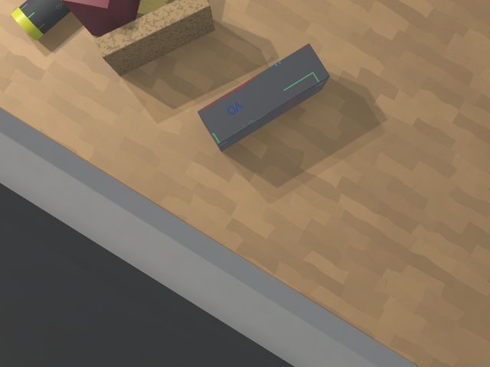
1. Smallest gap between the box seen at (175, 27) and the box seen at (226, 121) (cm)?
approx. 10.8 cm
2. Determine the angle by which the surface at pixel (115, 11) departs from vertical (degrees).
approx. 0°
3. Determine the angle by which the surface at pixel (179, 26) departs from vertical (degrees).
approx. 0°
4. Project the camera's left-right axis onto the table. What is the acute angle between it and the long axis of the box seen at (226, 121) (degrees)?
approx. 32°
